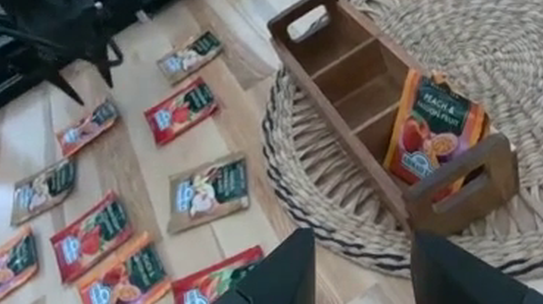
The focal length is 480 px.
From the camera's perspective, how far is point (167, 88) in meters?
0.567

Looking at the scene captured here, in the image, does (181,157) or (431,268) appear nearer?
(431,268)

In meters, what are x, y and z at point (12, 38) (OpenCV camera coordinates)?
(-0.240, -0.106, 0.472)

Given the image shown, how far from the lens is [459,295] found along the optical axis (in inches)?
2.93

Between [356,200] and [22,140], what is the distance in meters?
0.469

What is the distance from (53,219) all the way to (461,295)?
1.640ft

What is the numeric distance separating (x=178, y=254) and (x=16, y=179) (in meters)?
0.285

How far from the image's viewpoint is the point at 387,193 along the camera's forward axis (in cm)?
28.8

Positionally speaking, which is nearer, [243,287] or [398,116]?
[243,287]

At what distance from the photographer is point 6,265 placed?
48.6 cm

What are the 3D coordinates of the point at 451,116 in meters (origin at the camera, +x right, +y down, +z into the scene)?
(0.112, -0.022, 0.289)

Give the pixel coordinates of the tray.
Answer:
(383,102)

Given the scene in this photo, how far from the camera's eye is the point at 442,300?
8.2 cm

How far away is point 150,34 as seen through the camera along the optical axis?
668mm

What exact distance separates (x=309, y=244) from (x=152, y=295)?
322 mm

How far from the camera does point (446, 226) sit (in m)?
0.293

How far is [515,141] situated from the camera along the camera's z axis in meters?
0.328

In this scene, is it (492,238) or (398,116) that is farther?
(398,116)
